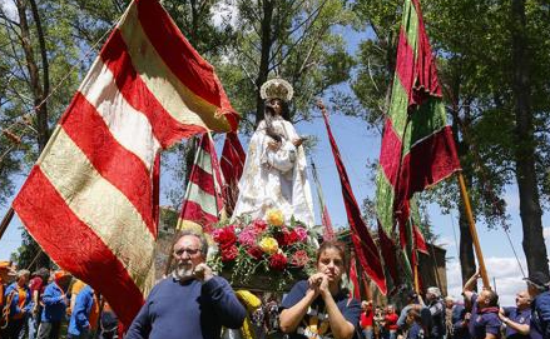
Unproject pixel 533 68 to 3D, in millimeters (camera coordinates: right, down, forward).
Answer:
(8861, -3485, 18404)

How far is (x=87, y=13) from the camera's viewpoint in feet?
71.4

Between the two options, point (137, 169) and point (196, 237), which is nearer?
point (196, 237)

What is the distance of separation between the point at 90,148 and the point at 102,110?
0.51 meters

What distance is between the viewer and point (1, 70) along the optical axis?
2379 cm

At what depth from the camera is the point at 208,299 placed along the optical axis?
3.59 meters

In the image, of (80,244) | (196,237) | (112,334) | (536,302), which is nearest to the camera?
(196,237)

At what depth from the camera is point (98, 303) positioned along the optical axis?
938 cm

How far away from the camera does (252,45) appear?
26701 millimetres

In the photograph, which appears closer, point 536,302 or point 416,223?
point 536,302

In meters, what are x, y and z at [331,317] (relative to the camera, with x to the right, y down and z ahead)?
(0.35, 0.92, 3.32)

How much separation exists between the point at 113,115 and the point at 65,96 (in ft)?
74.1

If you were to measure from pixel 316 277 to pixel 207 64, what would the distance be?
182 inches

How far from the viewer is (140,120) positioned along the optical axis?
259 inches

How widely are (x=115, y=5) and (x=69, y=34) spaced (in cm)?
455

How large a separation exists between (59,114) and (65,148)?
24.9 m

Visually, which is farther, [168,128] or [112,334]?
[112,334]

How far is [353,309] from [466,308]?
718 centimetres

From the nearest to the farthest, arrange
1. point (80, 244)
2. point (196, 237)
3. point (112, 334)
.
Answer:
point (196, 237), point (80, 244), point (112, 334)

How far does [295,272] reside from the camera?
606 centimetres

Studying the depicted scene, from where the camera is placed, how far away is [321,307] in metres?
3.61

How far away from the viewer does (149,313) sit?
376 cm

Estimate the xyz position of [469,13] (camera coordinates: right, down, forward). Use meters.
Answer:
(6.67, -5.38, 18.38)
